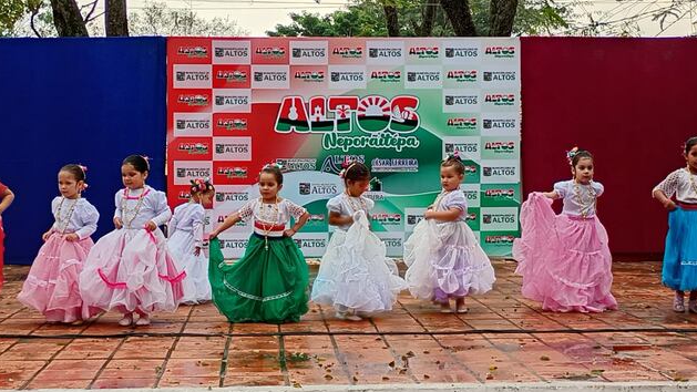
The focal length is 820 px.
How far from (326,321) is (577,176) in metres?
2.43

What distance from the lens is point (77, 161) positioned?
9642 mm

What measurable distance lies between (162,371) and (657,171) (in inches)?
293

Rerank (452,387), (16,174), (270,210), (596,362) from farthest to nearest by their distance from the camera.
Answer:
(16,174), (270,210), (596,362), (452,387)

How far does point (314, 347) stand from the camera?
5334mm

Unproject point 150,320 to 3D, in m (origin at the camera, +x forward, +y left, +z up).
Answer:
(6.31, 1.52, -0.96)

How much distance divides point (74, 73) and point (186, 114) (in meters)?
1.41

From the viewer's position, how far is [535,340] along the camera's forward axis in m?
5.55

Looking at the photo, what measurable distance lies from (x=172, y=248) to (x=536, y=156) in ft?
15.5

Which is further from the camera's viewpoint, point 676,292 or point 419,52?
point 419,52

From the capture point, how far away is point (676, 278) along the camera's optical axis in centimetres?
675

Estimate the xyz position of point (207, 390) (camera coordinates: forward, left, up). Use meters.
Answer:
(3.95, 0.68, -0.93)

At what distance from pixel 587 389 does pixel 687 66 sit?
23.8 feet

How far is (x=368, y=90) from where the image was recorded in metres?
9.73

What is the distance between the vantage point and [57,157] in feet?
31.5

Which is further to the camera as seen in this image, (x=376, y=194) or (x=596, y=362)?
(x=376, y=194)

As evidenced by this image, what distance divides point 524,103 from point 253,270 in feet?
16.2

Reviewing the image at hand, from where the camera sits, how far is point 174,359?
16.2ft

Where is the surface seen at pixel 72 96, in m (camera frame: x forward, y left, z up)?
(9.62, 3.24, 1.17)

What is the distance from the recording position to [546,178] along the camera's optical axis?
9980 mm

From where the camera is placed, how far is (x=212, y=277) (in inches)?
247

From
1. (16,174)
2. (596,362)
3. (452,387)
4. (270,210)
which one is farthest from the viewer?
(16,174)

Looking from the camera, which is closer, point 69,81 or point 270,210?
point 270,210
